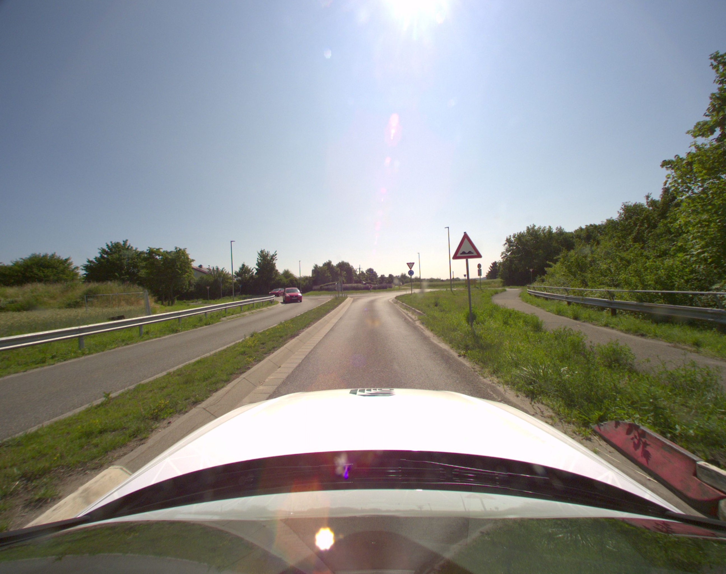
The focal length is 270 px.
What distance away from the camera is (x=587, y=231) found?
59253 millimetres

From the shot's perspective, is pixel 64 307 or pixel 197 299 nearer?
pixel 64 307

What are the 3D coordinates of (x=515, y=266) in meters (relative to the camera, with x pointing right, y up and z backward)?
(32.03, 3.92, -58.87)

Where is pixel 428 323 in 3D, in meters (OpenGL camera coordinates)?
(1.97, -1.22, -8.85)

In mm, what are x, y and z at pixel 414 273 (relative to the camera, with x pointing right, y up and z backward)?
(4788, 1247, -28304)

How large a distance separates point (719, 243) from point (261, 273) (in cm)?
6394

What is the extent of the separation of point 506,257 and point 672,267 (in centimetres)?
5655

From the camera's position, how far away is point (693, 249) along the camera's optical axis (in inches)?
327

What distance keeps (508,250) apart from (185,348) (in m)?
66.3

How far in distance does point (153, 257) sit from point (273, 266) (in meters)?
30.8

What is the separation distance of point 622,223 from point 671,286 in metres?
15.5

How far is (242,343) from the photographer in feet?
18.1

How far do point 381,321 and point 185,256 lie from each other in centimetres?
3808

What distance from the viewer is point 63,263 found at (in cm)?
4284

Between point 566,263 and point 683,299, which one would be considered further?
point 566,263

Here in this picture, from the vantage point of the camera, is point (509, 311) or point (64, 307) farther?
point (64, 307)

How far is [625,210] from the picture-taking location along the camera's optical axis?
19.2 m

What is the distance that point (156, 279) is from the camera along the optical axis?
34.2m

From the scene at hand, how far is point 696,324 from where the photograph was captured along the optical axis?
625cm

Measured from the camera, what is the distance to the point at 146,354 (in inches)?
228

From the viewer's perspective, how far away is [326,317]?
1093cm

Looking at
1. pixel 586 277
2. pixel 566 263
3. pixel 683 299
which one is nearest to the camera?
pixel 683 299

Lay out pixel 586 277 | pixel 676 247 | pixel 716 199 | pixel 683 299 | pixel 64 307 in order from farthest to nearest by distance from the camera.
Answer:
pixel 64 307 > pixel 586 277 > pixel 676 247 > pixel 683 299 > pixel 716 199
